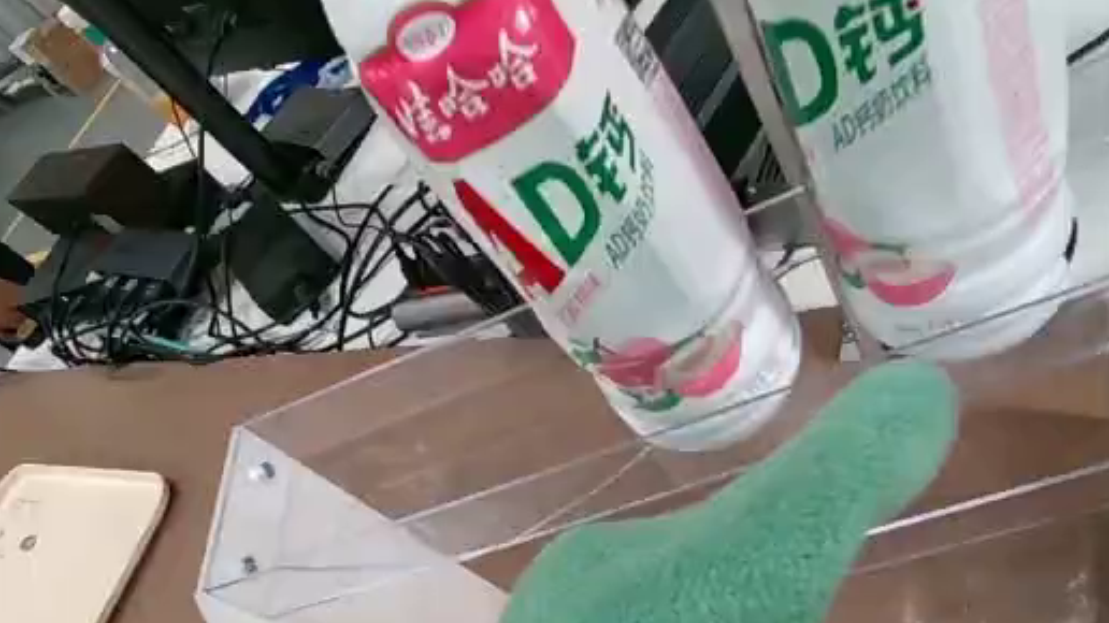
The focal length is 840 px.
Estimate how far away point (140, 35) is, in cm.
82.4
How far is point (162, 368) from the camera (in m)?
0.861
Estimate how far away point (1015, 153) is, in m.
0.184
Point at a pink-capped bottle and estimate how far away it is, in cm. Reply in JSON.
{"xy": [512, 74], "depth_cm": 16.1}
